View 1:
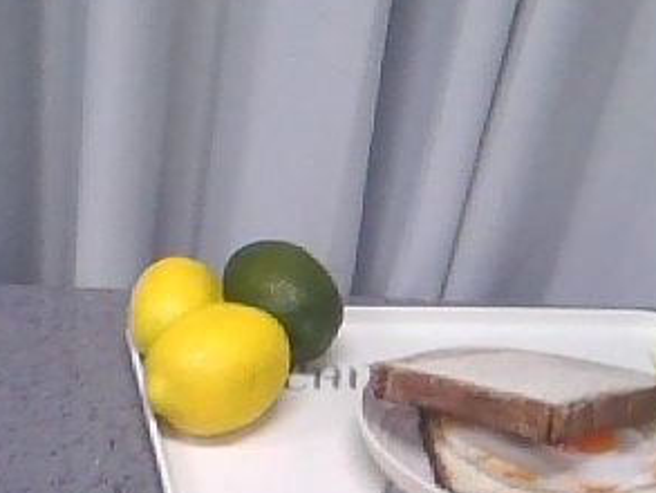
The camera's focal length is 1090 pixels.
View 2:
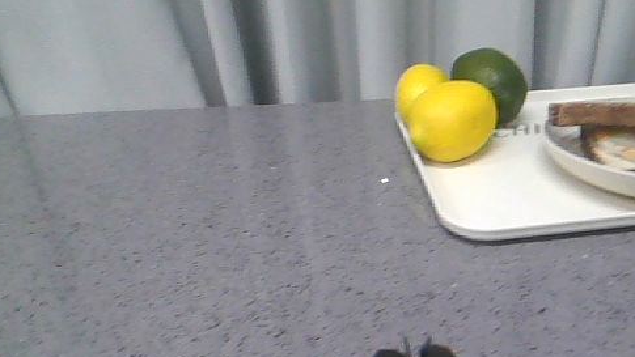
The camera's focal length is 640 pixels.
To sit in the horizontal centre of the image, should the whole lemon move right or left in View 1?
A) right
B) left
A)
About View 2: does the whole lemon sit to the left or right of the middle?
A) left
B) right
B)
